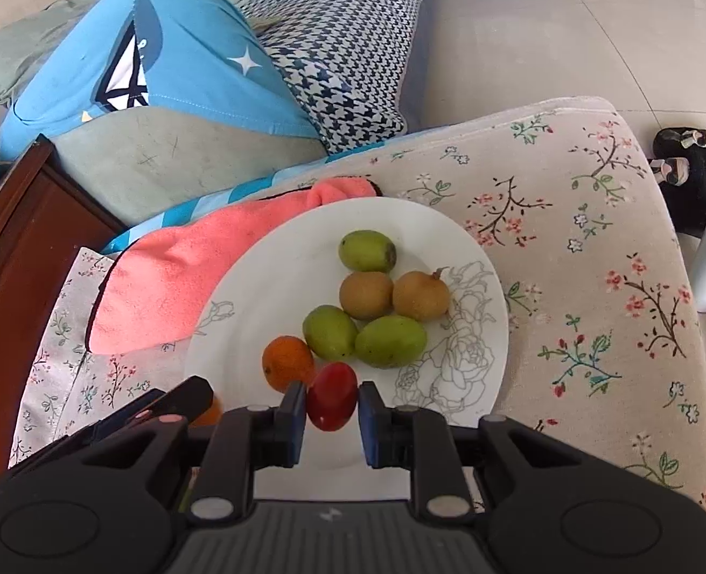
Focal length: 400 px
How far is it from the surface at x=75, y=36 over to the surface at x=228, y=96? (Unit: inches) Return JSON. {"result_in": 7.0}
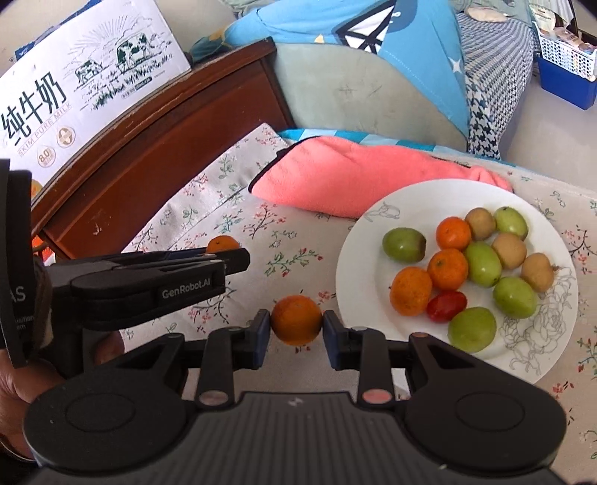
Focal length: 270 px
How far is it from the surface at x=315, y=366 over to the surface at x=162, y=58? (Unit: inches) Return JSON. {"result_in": 18.4}
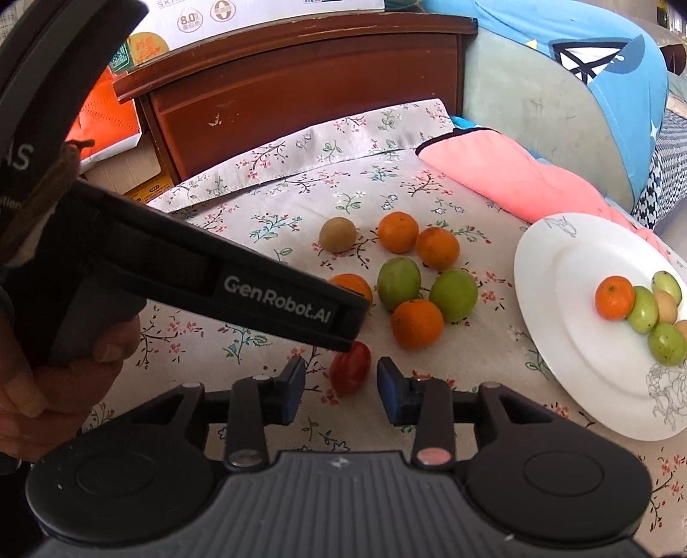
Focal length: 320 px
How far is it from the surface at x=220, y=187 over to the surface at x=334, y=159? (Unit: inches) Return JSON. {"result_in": 5.4}
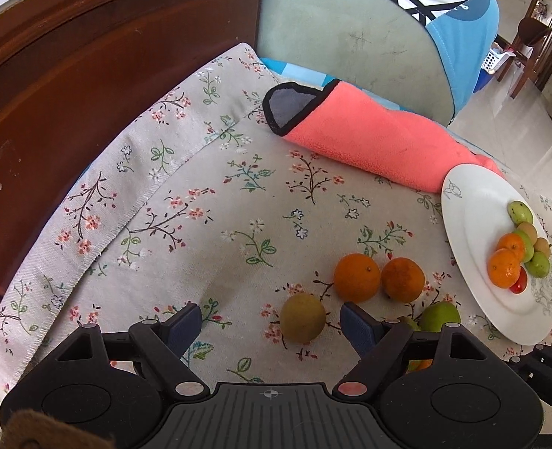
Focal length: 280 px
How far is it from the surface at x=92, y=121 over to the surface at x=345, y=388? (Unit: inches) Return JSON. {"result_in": 9.0}
